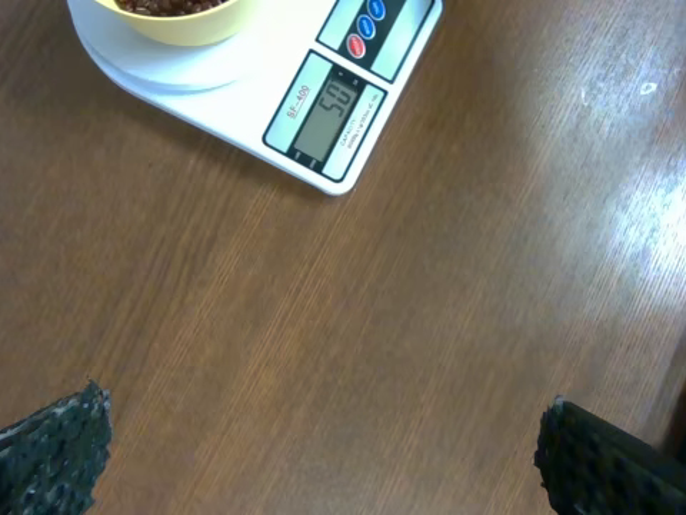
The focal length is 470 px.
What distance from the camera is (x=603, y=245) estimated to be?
0.31m

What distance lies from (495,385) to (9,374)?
0.30m

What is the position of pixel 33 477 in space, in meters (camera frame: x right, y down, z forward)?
(-0.049, 0.035, 0.071)

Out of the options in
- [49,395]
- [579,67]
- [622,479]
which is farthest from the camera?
[579,67]

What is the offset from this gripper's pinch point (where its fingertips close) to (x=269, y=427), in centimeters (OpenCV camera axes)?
(-4.2, 7.0, 18.9)

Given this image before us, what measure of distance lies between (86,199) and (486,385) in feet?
0.92

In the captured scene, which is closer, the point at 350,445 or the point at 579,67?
the point at 350,445

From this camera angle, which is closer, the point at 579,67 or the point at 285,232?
the point at 285,232

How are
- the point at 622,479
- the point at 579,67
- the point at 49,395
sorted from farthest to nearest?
the point at 579,67 → the point at 49,395 → the point at 622,479

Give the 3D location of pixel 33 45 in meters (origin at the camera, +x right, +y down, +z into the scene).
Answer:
(-0.208, -0.143, 0.304)

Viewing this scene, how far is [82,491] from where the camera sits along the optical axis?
0.277ft

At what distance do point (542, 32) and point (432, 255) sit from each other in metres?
0.17

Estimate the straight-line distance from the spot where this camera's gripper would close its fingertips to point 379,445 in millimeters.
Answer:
209

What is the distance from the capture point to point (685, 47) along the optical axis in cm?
32.5

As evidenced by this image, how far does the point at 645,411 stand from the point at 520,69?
0.779ft

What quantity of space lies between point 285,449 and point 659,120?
1.082ft

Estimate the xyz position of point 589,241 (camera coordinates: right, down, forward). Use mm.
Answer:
(162, -11, 307)

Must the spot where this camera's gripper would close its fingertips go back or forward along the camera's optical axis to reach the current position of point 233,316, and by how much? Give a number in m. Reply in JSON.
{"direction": "forward", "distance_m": 0.195}

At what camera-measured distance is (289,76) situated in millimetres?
285

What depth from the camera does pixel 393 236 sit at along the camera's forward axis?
11.84 inches

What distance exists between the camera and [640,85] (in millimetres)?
320

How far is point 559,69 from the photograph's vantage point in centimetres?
31.9

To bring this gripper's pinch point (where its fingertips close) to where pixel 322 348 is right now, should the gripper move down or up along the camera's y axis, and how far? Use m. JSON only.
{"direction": "down", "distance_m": 0.023}

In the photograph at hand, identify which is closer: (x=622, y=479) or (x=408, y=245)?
(x=622, y=479)

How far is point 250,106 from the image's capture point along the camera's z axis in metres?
0.28

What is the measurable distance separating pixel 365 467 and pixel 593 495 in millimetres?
222

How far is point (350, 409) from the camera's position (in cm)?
28.8
